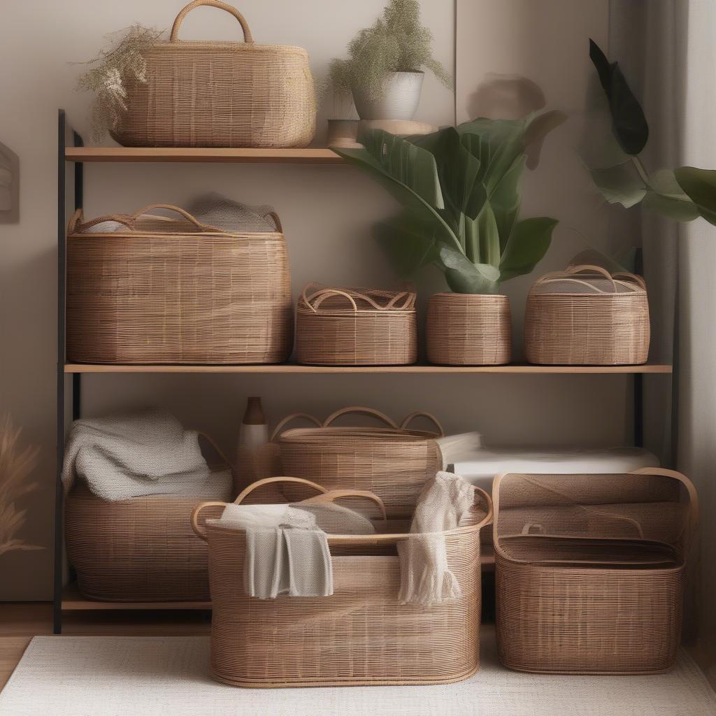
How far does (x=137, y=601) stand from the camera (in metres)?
2.54

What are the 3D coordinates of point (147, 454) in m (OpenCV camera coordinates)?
(-0.56, 0.25, 2.49)

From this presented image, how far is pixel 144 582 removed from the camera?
252cm

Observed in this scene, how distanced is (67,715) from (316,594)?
23.2 inches

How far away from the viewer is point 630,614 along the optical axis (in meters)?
2.20

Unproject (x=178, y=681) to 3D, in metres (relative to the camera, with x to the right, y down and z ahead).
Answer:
(-0.42, 0.75, 2.19)

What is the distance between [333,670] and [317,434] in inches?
27.5

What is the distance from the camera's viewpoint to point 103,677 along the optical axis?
222 centimetres

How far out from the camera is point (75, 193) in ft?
9.00

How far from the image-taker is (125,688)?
2.15 metres

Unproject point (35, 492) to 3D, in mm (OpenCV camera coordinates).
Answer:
(-962, 401, 2803)

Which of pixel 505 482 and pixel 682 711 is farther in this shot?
pixel 505 482

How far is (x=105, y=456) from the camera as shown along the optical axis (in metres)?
2.47

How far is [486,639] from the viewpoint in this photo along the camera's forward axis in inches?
97.5

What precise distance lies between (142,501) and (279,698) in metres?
0.67

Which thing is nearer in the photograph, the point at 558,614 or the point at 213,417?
the point at 558,614

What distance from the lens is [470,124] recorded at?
2.63 m

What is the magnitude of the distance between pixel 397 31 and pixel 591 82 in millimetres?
589

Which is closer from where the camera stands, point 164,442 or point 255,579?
point 255,579

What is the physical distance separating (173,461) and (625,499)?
1.19 metres

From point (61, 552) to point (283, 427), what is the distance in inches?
28.5
